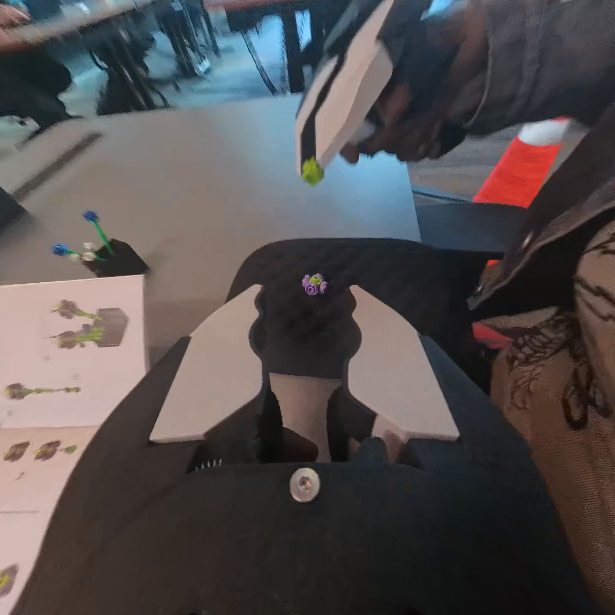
Query: Which of the point at (338, 603) or the point at (472, 360) is the shorter distance from the camera?
Result: point at (338, 603)
Query: Which of the point at (215, 465) or the point at (6, 386) is the shorter distance from the camera?
Result: point at (215, 465)
Query: Which of the point at (211, 60) or the point at (17, 457) is the shorter distance from the camera?
Result: point at (17, 457)
Query: What's the camera depth reading for the point at (329, 247) in cm? Just the number.
Result: 22.4
